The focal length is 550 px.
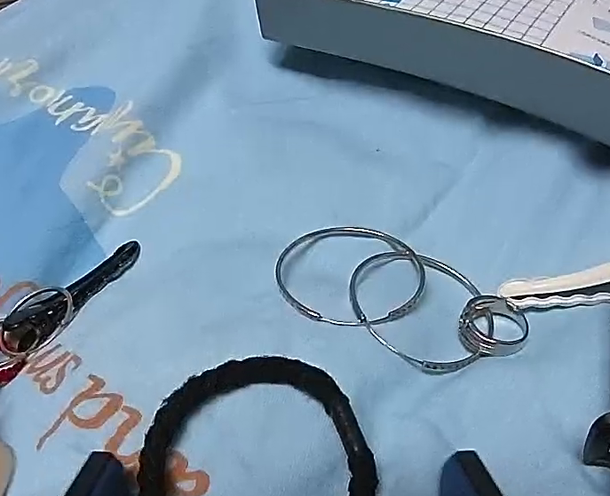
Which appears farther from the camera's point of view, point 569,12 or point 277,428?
point 569,12

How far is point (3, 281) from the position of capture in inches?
7.19

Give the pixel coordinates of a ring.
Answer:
(25, 303)

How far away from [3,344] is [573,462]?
16.9 cm

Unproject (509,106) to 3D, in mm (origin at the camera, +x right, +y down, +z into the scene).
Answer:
(77, -55, 192)

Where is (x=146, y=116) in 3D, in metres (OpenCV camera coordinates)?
(-0.072, -0.062, 0.241)

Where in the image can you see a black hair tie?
(257, 476)

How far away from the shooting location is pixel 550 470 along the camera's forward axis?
10.1 centimetres

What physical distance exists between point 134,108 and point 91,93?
0.036 m

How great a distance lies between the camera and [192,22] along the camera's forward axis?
0.285m

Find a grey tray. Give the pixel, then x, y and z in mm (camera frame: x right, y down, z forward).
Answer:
(585, 77), at (93, -59, 160)

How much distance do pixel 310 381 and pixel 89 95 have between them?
0.683 feet

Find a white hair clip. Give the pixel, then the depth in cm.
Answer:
(585, 277), 15.0 cm

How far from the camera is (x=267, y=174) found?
20.9 cm

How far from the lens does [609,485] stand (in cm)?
9.5

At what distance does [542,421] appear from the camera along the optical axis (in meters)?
0.115

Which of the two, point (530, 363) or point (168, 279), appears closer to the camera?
point (530, 363)

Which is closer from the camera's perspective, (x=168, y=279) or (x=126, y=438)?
(x=126, y=438)

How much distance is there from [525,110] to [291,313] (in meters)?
0.116

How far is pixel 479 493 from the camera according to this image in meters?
0.089

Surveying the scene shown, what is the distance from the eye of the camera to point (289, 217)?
189mm
